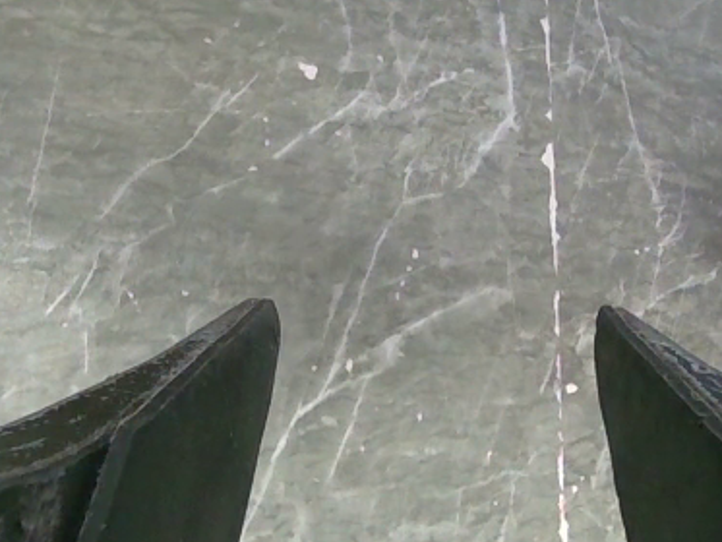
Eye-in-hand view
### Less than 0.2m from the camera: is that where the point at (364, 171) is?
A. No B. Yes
A

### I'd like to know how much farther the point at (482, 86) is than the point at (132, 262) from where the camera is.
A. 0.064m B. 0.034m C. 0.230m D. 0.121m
D

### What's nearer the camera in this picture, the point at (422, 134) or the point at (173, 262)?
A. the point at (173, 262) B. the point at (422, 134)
A

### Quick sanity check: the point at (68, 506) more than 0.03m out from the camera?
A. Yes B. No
A

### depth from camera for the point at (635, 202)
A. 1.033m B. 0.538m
B

